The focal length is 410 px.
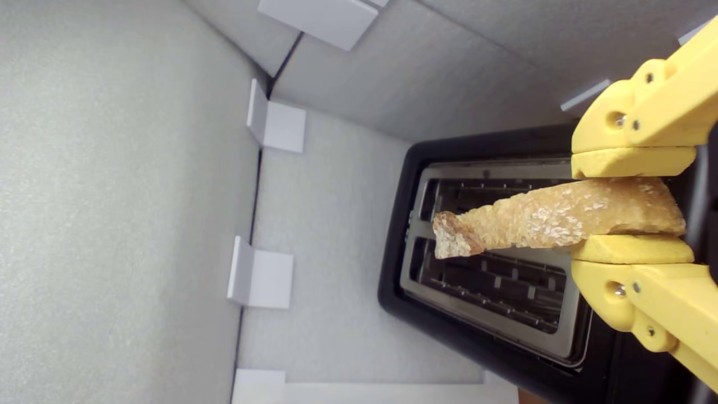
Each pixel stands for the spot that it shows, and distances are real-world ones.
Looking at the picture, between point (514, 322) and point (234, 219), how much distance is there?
0.33 metres

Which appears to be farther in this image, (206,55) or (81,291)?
(206,55)

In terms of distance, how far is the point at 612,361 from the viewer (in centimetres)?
30.1

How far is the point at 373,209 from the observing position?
677 mm

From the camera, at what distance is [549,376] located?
0.34 meters

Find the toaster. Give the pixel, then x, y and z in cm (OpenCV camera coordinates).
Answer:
(404, 235), at (7.5, 3.5, 55.4)

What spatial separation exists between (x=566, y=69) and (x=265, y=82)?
0.42 m

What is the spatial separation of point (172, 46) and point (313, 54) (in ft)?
0.60

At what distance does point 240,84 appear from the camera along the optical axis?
0.56 m

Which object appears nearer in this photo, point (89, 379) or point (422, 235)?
point (89, 379)

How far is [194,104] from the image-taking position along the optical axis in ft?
1.54

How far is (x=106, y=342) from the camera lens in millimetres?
328

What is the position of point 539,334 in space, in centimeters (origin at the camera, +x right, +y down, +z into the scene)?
(16.1, 10.4, 35.7)

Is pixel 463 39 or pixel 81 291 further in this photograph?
pixel 463 39

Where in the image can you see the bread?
(538, 221)

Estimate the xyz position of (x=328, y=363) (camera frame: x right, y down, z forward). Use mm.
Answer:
(-24, 203, 560)

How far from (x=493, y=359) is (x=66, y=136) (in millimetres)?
411

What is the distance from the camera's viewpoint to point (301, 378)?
1.765ft

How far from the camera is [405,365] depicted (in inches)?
24.17
